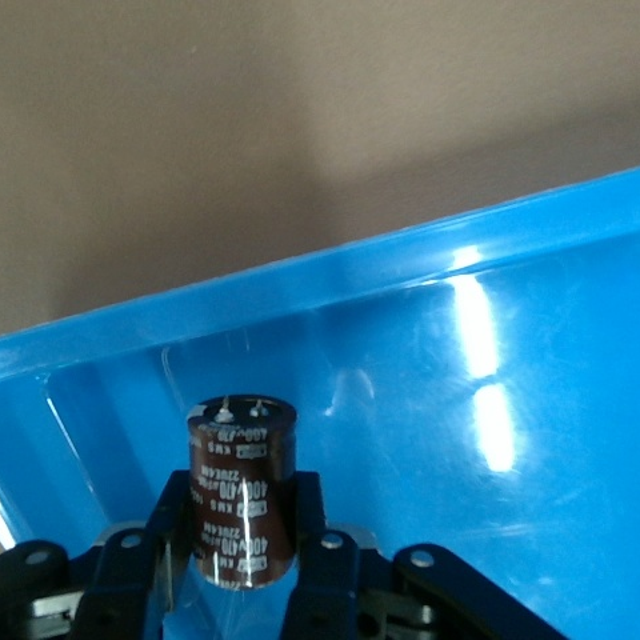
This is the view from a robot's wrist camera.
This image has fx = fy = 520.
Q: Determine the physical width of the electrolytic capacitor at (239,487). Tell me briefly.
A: Something like 2.6cm.
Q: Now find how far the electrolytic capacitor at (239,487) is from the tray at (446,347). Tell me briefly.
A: Estimated: 7.9cm.
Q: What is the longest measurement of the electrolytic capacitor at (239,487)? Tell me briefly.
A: Probably 5.0cm.
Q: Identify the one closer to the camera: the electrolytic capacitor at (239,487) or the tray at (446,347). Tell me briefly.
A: Looks like the electrolytic capacitor.
